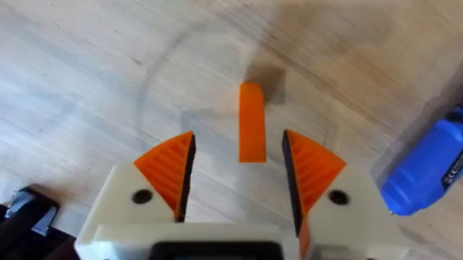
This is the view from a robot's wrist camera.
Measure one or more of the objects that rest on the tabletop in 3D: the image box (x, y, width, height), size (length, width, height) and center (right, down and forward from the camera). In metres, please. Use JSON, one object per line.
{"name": "orange block", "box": [239, 82, 27, 80], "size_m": [0.039, 0.019, 0.088], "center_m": [0.015, -0.013, 0.219]}

